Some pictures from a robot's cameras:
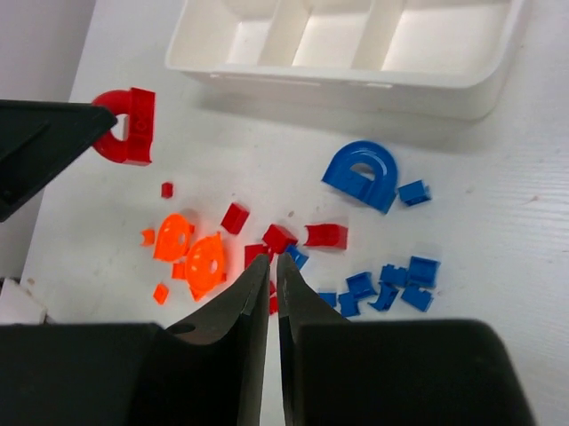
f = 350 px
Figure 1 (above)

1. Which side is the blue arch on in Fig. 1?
right
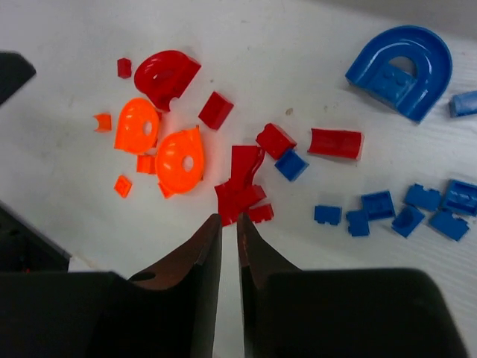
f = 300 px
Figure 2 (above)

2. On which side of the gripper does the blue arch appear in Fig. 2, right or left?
right
